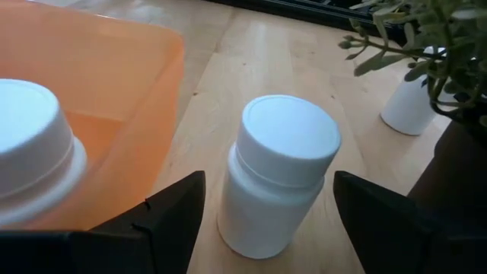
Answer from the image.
Prompt: In a horizontally flipped copy of this photo, which side would the bottle at x=284, y=148 be on compared with the potted plant at x=452, y=175, left or right? Format: JSON
Response: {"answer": "right"}

Prompt: Of the potted plant at x=452, y=175 and the bottle at x=284, y=148, how many sit further right in the photo than the bottle at x=284, y=148: none or one? Format: JSON
Response: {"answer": "one"}

